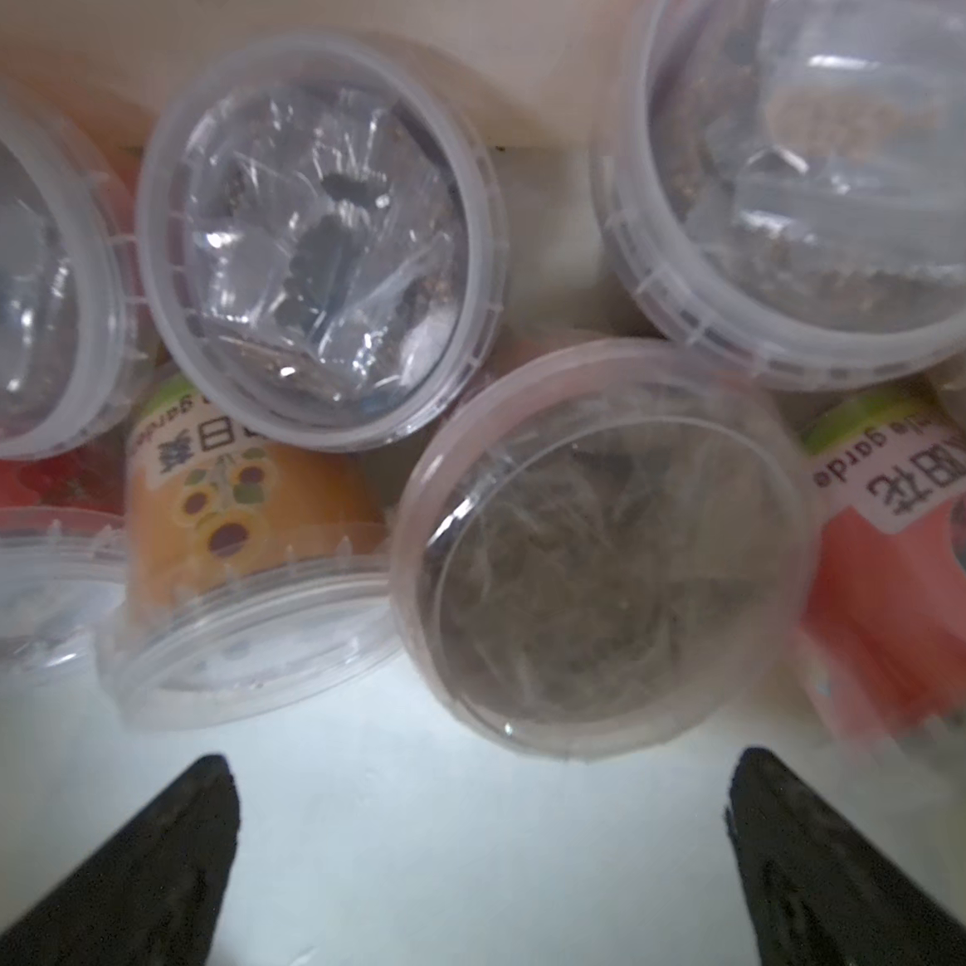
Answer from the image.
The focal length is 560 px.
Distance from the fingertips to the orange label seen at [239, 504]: 7 centimetres.
